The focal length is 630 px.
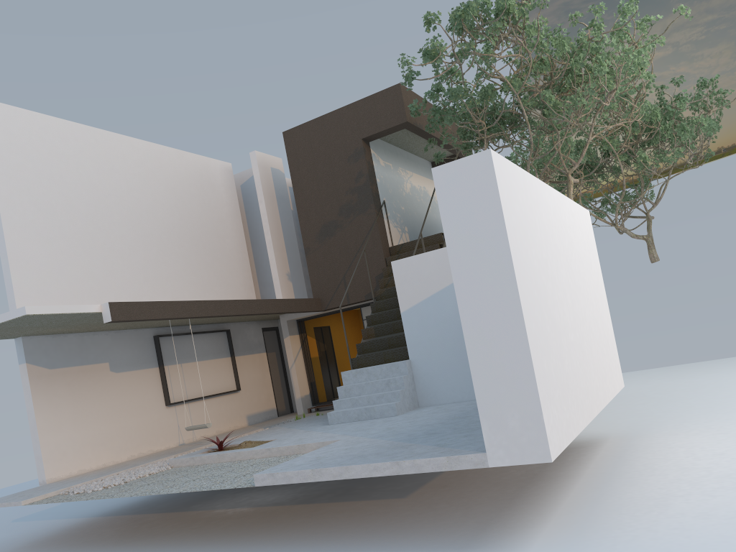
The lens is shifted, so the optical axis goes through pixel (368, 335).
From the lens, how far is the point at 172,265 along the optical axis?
12.2 meters

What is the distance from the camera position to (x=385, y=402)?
30.2ft

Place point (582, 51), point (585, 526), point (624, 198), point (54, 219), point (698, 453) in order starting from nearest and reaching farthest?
point (585, 526), point (698, 453), point (582, 51), point (54, 219), point (624, 198)

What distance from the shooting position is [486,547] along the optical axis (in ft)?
16.4

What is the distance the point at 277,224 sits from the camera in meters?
14.0

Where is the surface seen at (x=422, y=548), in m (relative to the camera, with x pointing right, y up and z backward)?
(0.46, -1.76, -5.26)

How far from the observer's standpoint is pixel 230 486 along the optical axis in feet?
20.5

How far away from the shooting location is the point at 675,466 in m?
6.33

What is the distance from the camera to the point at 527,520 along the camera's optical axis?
551 centimetres

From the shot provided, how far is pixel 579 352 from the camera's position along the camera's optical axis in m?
6.20

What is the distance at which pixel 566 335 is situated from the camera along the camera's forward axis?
5806 mm

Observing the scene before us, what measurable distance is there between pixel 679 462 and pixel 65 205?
31.6 feet

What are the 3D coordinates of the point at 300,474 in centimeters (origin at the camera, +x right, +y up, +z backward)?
(-61, -125, -574)

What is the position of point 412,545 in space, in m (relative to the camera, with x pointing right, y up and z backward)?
(0.38, -1.78, -5.39)

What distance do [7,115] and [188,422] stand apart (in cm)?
583

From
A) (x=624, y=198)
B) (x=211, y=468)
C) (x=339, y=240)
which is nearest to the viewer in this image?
(x=211, y=468)

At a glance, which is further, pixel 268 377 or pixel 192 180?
pixel 268 377

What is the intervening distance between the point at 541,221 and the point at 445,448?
2234 mm

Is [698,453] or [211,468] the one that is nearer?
[698,453]

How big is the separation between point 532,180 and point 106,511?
829 centimetres

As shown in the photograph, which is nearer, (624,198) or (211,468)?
(211,468)

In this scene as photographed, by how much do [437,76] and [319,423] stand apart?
536 centimetres

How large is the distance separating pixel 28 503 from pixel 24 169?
517 centimetres
